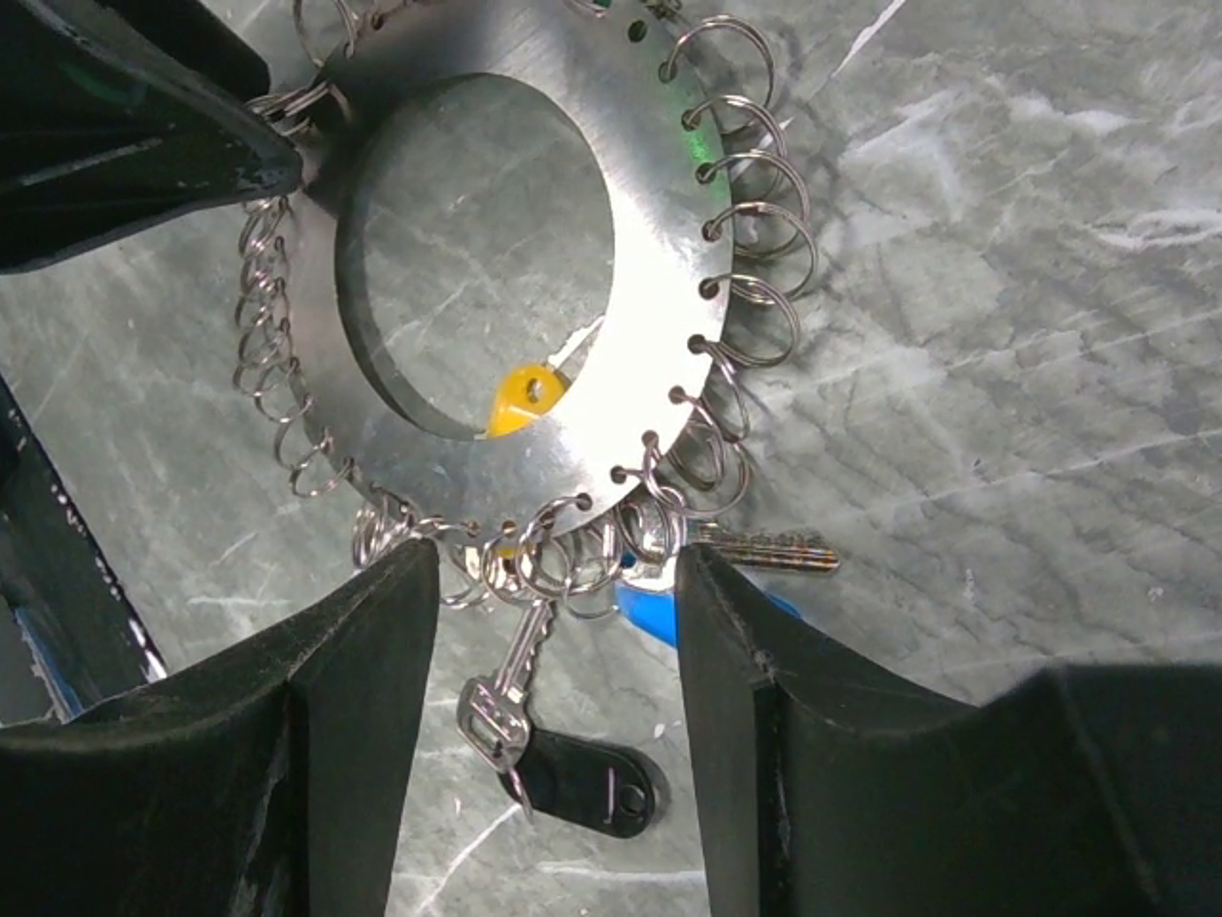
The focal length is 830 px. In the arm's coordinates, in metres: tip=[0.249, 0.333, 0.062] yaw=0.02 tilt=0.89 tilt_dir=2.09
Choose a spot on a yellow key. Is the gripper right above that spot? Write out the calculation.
Yellow key: at (529, 392)
Spot straight below the gripper: (670, 514)
Gap right in the picture ≈ -0.038 m
Gap up in the picture ≈ 0.027 m
Picture right, in the arm's axes = (cos(yaw), sin(yaw)) = (cos(0.02), sin(0.02)) = (1.000, 0.020)
Picture up, in the arm's axes = (-sin(yaw), cos(yaw)) = (-0.020, 1.000)
Move = gap right * picture right + gap up * picture up = -0.038 * (1.000, 0.020) + 0.027 * (-0.020, 1.000) = (-0.039, 0.026) m
Goal = tip + move = (0.249, 0.333) + (-0.039, 0.026) = (0.210, 0.359) m
Length of the move = sqrt((-0.039)^2 + 0.026^2) = 0.047 m
Lined up (within 0.02 m)? 0.047 >= 0.02, so no
